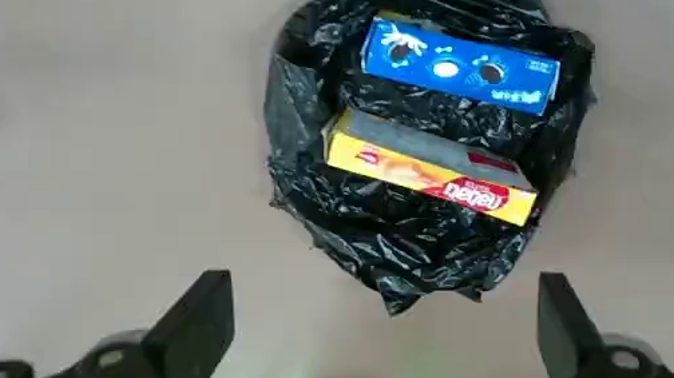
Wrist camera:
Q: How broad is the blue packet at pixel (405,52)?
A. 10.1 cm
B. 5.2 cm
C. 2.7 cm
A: B. 5.2 cm
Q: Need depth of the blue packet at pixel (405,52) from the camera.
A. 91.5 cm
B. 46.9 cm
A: B. 46.9 cm
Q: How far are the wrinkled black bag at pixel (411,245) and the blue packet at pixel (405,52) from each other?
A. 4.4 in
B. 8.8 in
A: B. 8.8 in
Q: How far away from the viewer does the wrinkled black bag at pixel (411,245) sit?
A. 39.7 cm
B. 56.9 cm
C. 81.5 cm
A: B. 56.9 cm
